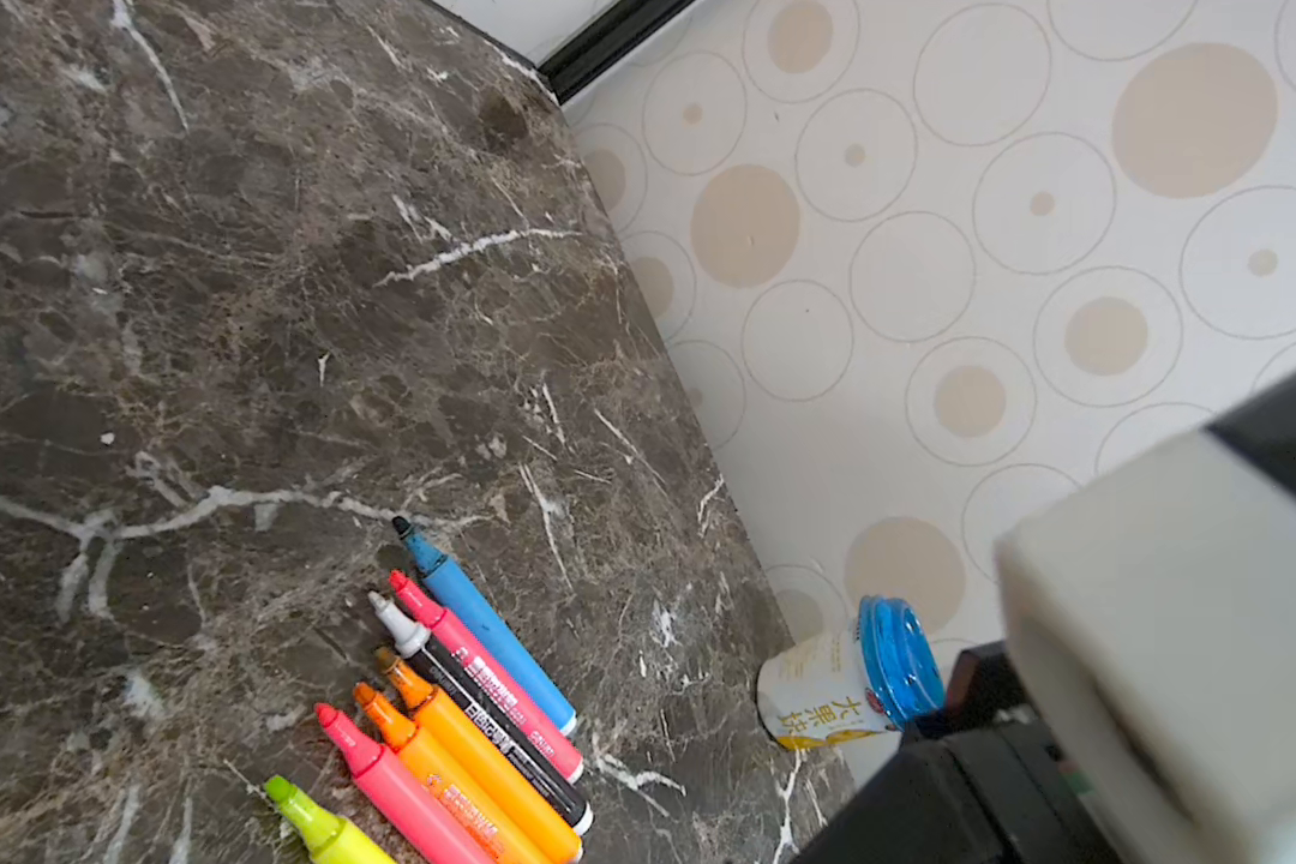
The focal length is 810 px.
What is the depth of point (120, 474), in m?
0.253
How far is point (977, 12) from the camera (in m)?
0.658
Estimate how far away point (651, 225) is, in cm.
78.8
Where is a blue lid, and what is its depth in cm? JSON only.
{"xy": [899, 660], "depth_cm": 54.2}
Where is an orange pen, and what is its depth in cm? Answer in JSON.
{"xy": [443, 720], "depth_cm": 30.8}
